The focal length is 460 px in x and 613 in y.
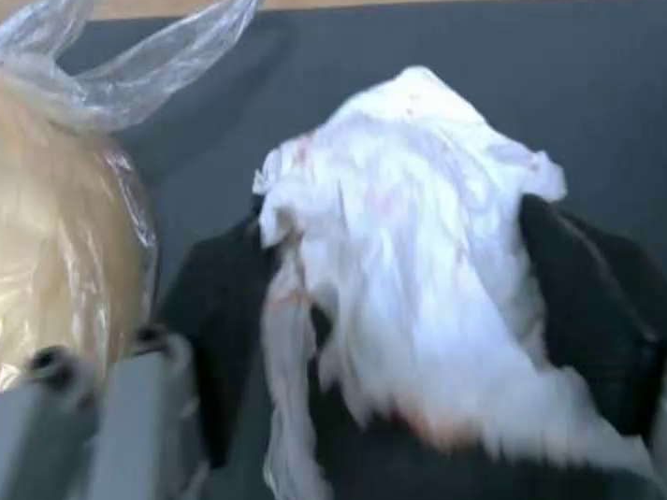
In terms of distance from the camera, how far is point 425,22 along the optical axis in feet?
0.527

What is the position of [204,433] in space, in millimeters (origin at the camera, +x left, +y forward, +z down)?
(24, 87, 26)

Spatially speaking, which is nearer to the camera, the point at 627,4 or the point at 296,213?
the point at 296,213

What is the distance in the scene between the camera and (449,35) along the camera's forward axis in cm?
15.6

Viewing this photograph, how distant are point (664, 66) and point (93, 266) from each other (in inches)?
6.64

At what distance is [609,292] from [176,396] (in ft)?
0.273

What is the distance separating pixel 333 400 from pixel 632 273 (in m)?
0.075

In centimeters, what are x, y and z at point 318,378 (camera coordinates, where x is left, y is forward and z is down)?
(0.4, 12.3, 2.6)

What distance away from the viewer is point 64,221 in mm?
103

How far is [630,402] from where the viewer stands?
0.271 ft

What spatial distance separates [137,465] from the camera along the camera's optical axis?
66mm

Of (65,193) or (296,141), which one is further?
(296,141)

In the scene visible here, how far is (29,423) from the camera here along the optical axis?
2.79 inches

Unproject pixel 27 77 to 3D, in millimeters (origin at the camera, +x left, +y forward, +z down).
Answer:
(73, 112, -31)

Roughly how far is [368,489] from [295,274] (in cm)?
4.4

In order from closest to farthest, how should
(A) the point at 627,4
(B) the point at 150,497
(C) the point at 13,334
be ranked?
1. (B) the point at 150,497
2. (C) the point at 13,334
3. (A) the point at 627,4

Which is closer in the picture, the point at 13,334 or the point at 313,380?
the point at 13,334

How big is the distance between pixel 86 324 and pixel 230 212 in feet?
0.158

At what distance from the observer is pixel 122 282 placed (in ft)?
0.373

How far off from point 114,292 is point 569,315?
4.14 inches

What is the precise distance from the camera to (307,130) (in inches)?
5.80

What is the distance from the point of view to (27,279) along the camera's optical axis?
0.095 meters

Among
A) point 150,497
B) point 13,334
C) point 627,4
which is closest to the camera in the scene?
point 150,497
